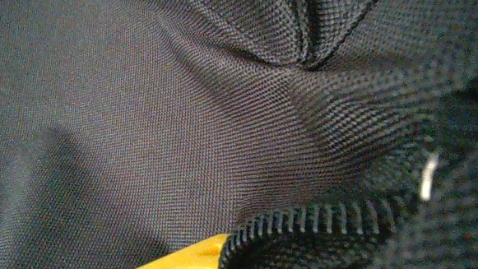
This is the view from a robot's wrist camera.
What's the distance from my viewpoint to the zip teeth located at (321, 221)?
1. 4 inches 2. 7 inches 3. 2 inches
3
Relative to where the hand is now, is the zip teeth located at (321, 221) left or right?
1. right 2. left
1
